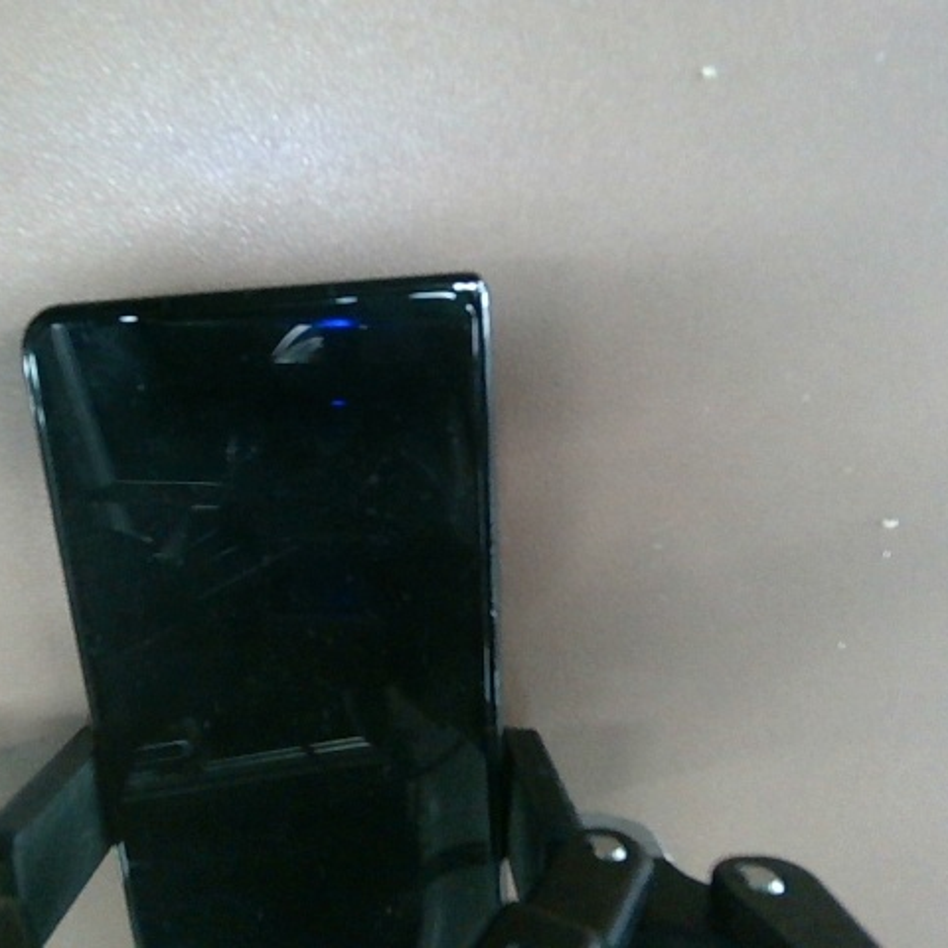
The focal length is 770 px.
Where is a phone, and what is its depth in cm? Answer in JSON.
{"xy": [267, 455], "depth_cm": 11.2}
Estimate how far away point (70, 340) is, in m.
0.108
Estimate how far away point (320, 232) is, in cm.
11.9
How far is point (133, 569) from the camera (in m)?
0.116
